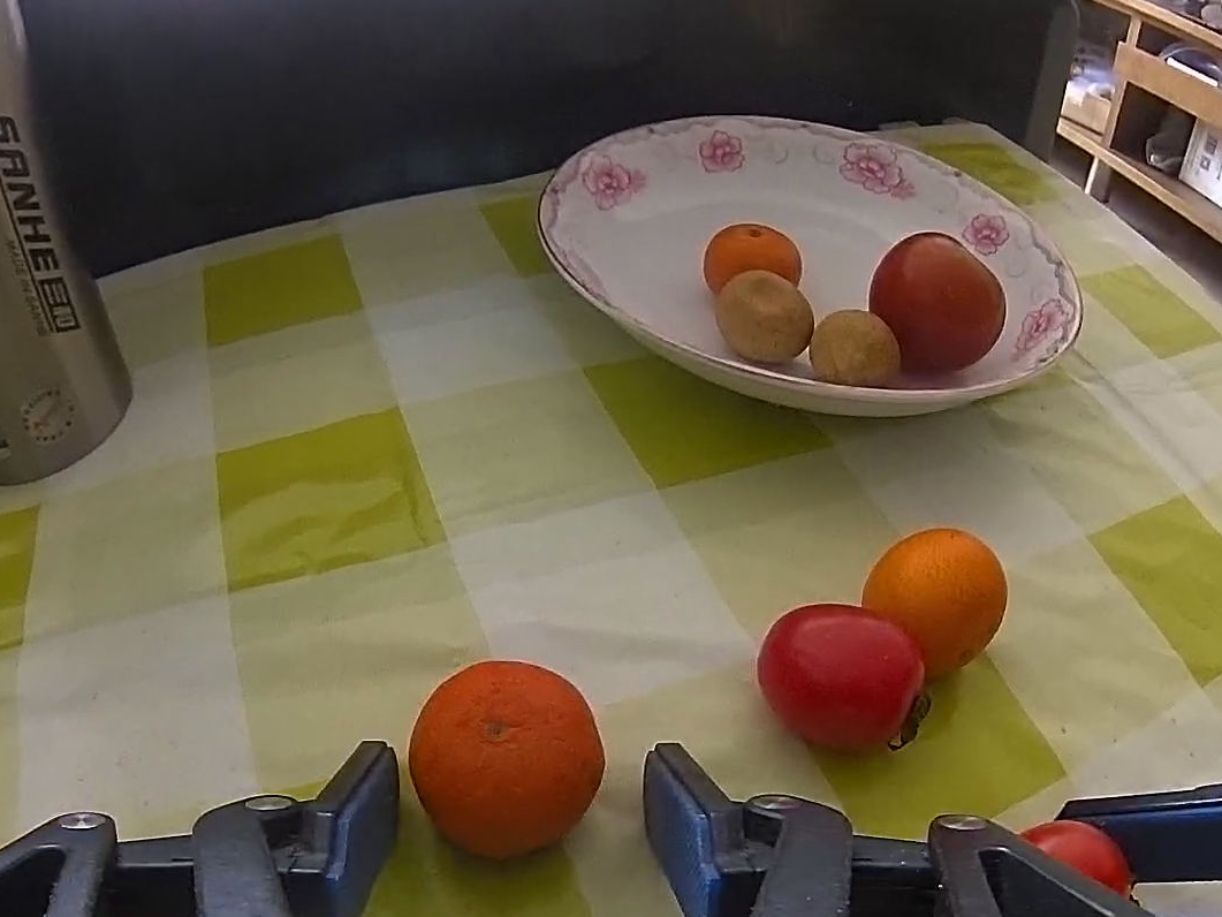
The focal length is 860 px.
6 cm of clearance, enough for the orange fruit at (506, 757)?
yes

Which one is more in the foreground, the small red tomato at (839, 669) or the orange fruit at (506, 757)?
orange fruit

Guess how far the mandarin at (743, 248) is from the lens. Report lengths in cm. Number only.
24.8

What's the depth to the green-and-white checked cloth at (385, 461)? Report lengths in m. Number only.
0.230

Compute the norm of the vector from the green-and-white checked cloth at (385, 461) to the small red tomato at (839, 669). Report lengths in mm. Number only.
131

